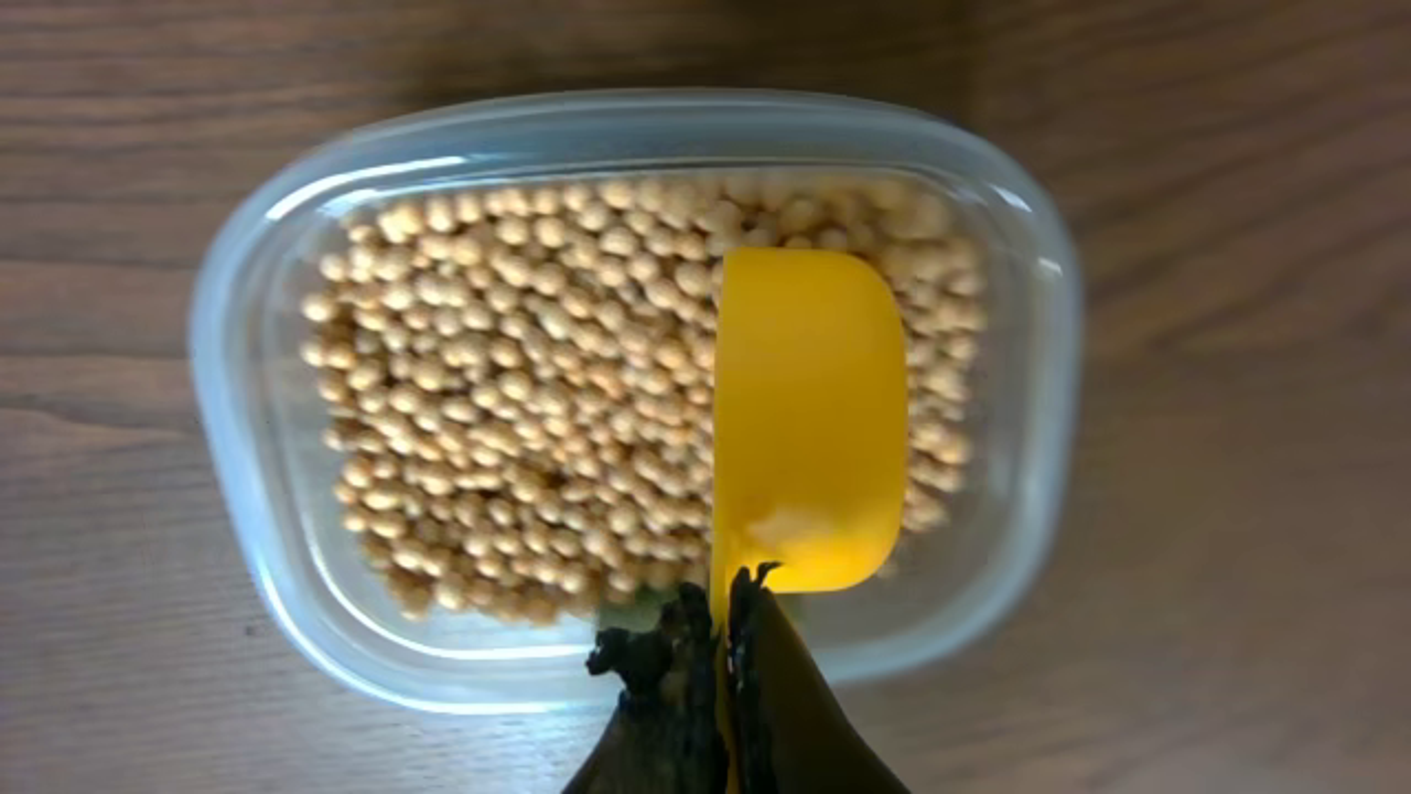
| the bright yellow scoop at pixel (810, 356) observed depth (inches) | 4 |
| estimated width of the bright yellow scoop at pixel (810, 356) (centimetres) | 3 |
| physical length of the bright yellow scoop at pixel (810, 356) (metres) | 0.06 |
